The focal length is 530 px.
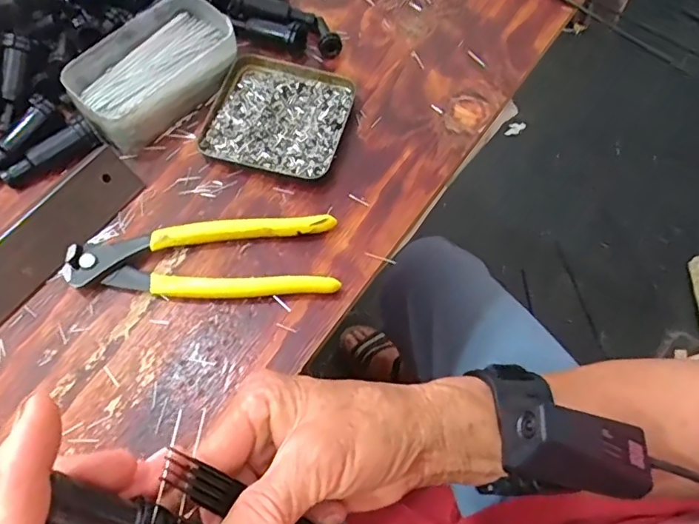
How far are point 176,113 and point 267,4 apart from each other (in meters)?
0.113

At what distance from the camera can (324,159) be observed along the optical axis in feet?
1.195

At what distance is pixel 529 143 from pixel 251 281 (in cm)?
106.1

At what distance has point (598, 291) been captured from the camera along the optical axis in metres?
1.061

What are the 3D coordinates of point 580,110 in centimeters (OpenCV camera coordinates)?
(46.1, -30.1, 104.7)

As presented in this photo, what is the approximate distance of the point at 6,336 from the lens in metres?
0.316

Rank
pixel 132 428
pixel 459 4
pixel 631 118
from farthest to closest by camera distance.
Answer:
pixel 631 118, pixel 459 4, pixel 132 428

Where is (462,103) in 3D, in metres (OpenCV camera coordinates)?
(0.085, -0.120, 0.398)

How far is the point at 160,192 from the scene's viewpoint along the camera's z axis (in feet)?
1.185

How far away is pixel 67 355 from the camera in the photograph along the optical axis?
31.3cm

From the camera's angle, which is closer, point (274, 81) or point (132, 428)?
point (132, 428)

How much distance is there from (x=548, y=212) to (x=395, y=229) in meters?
1.188

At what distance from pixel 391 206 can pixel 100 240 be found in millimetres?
194

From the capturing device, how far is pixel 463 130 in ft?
1.282

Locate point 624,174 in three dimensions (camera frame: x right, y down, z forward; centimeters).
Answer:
(65.7, -20.9, 125.6)

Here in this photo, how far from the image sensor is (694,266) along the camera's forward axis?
1.110 meters

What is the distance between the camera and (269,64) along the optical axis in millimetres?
398

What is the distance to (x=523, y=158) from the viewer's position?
4.209 feet

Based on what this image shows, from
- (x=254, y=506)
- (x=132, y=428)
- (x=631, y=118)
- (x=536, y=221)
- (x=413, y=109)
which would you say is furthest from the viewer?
(x=536, y=221)

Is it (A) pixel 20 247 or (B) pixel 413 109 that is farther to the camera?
(B) pixel 413 109

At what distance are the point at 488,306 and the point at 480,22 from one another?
0.914ft

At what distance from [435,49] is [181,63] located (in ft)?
0.641

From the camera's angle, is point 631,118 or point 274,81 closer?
point 274,81
